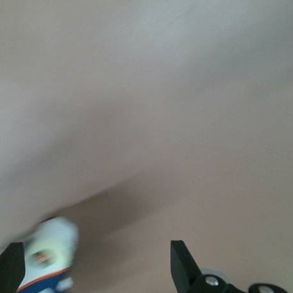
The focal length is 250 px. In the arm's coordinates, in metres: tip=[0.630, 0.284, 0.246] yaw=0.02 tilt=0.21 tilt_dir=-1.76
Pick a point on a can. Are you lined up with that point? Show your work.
Can: at (45, 270)
Where the gripper would land: (112, 144)
Error right in the image ≈ -0.084 m
Error up in the image ≈ -0.134 m
Image right, in the arm's axes = (cos(yaw), sin(yaw)) = (cos(0.02), sin(0.02)) = (1.000, 0.020)
Image up, in the arm's axes = (-sin(yaw), cos(yaw)) = (-0.020, 1.000)
Move = error right × image right + error up × image up = -0.084 × (1.000, 0.020) + (-0.134) × (-0.020, 1.000) = (-0.081, -0.136) m
New position = tip + move = (0.630, 0.284) + (-0.081, -0.136) = (0.549, 0.148) m
Distance to move = √((-0.081)² + (-0.136)²) = 0.158 m
Lined up (within 0.02 m)? 0.158 ≥ 0.02, so no
